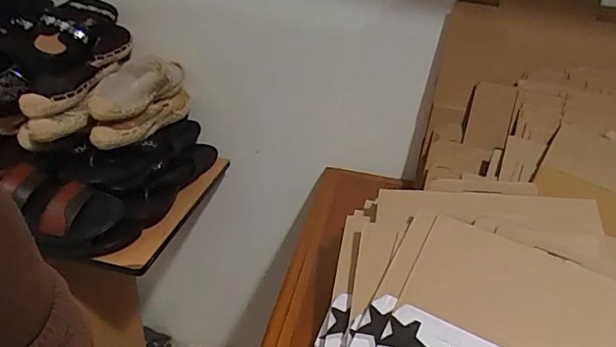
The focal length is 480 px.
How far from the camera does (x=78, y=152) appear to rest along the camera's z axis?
86.0cm

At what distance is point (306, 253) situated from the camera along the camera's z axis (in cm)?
81.5

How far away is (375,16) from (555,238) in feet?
1.858

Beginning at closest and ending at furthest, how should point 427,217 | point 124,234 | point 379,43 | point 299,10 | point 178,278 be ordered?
point 427,217, point 124,234, point 379,43, point 299,10, point 178,278

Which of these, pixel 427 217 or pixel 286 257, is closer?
pixel 427 217

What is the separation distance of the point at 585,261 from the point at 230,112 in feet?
2.604

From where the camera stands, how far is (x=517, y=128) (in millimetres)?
824

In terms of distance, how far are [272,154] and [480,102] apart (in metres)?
0.459

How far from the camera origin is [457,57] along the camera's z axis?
101.0 centimetres

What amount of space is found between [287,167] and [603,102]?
62.4 cm

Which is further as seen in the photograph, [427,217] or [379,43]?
[379,43]

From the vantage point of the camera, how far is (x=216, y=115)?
1.122 metres

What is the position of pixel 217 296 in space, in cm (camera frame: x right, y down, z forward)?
(-25.4, 34.6, 134.4)

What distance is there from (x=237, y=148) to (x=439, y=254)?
648 millimetres

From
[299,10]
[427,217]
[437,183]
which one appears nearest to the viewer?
[427,217]

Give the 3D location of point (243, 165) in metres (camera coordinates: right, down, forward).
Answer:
(-0.152, -0.018, 1.133)

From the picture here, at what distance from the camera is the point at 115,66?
956 mm

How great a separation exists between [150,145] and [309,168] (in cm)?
34.9

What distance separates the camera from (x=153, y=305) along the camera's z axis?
1.403 metres

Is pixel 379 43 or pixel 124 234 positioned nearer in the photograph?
pixel 124 234

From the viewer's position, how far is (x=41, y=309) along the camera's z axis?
26.8 cm

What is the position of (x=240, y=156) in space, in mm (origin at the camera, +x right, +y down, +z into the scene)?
(-160, -39, 1128)

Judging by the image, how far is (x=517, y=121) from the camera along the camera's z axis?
833 millimetres
